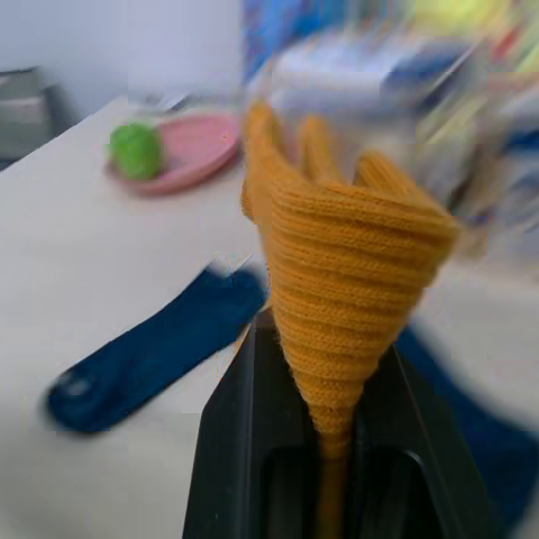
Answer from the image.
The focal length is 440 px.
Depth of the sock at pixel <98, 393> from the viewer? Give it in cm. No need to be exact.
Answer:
34 cm
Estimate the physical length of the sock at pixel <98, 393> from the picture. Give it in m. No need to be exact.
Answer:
0.19 m
